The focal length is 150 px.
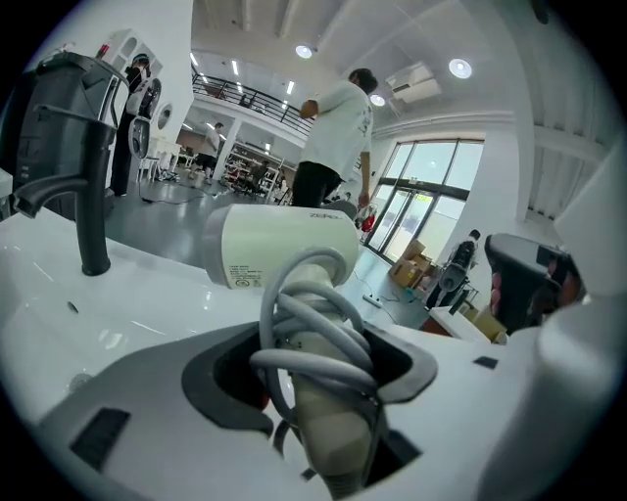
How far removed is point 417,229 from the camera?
11.665 ft

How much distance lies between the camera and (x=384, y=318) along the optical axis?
4.110 ft

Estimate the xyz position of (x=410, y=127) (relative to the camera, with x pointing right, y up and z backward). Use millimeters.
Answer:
(3323, 4082, -3544)

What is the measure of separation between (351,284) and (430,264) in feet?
7.029

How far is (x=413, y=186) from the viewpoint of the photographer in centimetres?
378.1

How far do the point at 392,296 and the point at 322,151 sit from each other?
197.7 centimetres

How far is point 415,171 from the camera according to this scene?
12.583 feet

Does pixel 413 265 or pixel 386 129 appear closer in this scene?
pixel 413 265

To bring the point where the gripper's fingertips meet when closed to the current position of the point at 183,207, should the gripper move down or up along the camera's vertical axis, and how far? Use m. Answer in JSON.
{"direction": "up", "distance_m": 0.557}

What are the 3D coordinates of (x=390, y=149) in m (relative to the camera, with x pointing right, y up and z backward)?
(2.974, 3.791, -4.573)

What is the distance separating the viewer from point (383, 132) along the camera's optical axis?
4.577m

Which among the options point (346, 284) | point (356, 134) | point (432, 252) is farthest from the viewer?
point (432, 252)

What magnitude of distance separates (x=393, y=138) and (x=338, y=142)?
598.2cm

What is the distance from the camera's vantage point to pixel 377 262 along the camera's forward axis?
11.329 ft

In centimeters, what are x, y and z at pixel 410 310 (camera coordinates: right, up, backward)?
(132.8, -82.9, -167.8)

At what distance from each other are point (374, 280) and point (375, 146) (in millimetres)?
5987

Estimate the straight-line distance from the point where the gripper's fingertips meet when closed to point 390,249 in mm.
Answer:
4745

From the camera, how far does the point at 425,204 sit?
348.8cm

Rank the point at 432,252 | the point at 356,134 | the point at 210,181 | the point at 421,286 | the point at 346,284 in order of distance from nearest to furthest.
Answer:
the point at 356,134
the point at 346,284
the point at 421,286
the point at 432,252
the point at 210,181

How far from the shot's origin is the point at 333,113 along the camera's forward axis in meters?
0.651

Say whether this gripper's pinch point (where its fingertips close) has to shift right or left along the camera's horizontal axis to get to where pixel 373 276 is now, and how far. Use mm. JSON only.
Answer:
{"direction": "right", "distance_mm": 1012}

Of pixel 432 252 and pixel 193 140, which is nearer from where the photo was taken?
pixel 432 252

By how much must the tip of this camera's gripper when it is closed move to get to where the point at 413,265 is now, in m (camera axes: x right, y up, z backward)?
(2.022, -0.278, -2.478)

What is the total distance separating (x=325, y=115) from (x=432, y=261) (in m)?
3.387

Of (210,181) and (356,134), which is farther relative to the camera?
(210,181)

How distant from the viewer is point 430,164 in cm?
341.3

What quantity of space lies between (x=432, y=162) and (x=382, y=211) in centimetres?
225.9
